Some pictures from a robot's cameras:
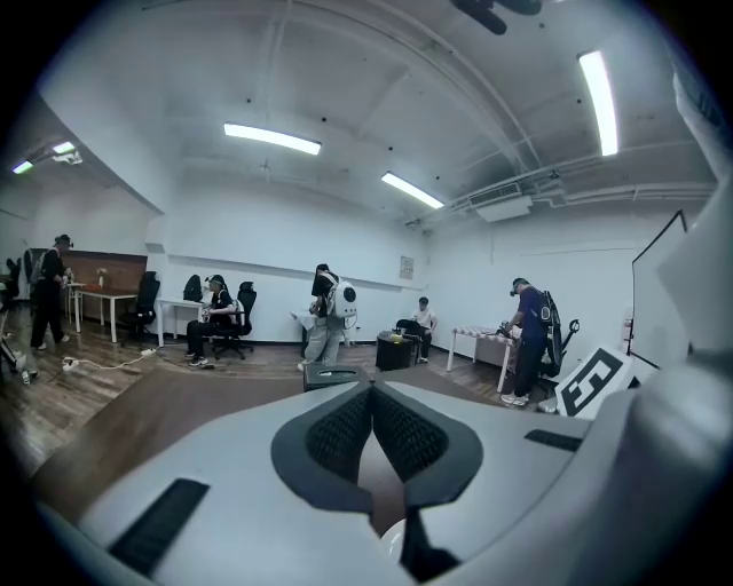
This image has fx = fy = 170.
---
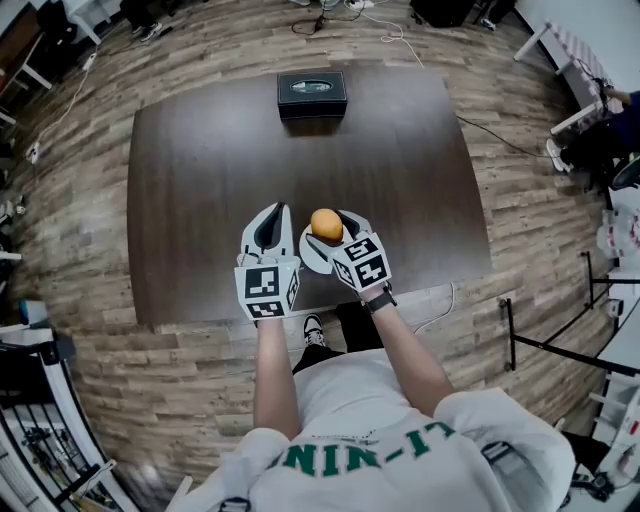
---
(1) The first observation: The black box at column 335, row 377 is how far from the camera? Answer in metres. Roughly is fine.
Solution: About 0.5 meters
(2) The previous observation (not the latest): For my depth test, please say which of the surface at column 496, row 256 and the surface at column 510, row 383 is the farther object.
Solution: The surface at column 496, row 256
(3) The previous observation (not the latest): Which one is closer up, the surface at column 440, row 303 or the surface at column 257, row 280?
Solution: The surface at column 257, row 280
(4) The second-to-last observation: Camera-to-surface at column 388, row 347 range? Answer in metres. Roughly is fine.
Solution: About 2.8 meters
